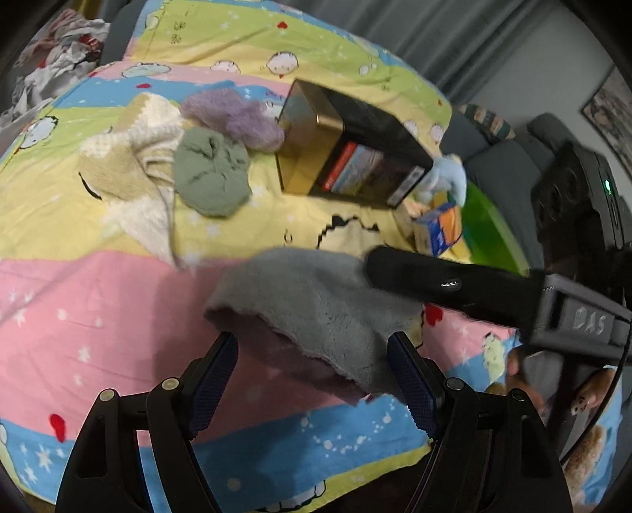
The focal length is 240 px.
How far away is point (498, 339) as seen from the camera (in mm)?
285

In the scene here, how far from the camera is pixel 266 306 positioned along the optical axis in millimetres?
109

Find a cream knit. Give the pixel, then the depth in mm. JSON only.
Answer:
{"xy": [126, 174], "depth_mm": 126}

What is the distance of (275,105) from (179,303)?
0.354 metres

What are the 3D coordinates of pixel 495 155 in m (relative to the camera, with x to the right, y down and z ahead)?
(0.764, -0.482, 0.725)

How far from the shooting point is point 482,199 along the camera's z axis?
435 millimetres

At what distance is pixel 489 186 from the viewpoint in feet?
2.401

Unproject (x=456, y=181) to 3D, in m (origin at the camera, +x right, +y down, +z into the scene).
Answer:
(0.219, -0.136, 0.310)

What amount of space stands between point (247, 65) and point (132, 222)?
51.3 centimetres

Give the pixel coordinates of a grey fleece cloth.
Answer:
(316, 308)

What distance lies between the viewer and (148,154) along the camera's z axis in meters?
0.147

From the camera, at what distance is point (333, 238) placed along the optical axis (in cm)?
23.2

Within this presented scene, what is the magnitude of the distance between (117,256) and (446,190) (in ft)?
1.344

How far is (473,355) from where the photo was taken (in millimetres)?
239

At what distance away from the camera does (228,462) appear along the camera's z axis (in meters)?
0.098

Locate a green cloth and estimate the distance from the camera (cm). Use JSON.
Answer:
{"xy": [211, 178], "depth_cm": 17.3}

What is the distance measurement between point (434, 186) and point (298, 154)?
0.223 m

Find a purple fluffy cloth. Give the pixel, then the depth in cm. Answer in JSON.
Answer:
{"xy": [233, 118], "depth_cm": 17.7}

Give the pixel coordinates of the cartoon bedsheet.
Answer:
(99, 300)

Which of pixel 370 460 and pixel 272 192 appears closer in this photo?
pixel 370 460

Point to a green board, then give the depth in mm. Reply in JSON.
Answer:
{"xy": [494, 233], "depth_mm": 313}

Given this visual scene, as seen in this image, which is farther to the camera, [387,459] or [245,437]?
[387,459]

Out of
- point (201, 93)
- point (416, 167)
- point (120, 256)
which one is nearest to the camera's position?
point (120, 256)
